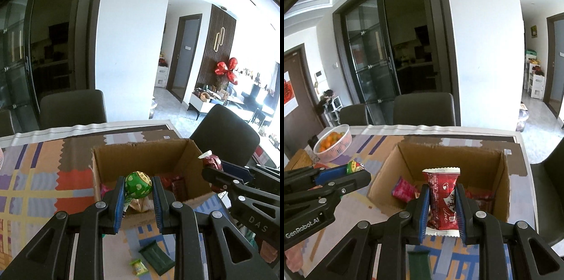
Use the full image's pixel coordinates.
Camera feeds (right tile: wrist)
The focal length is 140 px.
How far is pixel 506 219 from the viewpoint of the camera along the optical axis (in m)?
0.14

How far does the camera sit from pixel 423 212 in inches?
2.98

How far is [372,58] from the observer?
1466 mm

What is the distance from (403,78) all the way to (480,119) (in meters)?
2.58

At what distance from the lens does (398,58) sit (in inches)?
132.19

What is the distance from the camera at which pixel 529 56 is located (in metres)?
2.31

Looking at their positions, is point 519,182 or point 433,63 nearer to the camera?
point 519,182

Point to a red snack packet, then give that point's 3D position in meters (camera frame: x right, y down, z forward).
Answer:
[442,193], at (0.014, 0.042, 0.101)

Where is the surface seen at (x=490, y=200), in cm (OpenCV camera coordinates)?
(14.5, 13.5, 26.5)

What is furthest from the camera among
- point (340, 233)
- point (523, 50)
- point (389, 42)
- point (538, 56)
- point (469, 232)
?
point (538, 56)

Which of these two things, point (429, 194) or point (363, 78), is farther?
point (363, 78)

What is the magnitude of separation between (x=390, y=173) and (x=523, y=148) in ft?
1.50

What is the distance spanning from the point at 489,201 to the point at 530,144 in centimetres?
162.8

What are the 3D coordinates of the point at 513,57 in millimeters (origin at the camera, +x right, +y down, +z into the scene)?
(713, -716, 838)

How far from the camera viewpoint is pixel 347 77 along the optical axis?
64.51 inches

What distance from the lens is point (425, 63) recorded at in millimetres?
3044

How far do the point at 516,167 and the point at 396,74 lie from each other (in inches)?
60.89

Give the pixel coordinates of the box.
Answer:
[451,157]

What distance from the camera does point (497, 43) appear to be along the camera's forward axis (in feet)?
2.71
